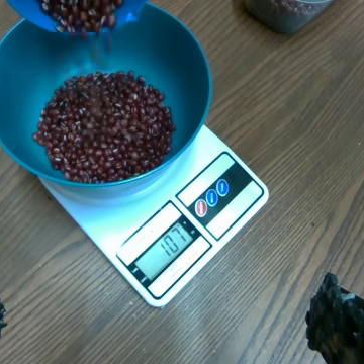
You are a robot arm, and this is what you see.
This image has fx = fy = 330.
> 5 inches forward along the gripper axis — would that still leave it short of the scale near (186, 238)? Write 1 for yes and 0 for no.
1
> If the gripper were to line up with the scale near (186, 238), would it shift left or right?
The scale near (186, 238)? right.
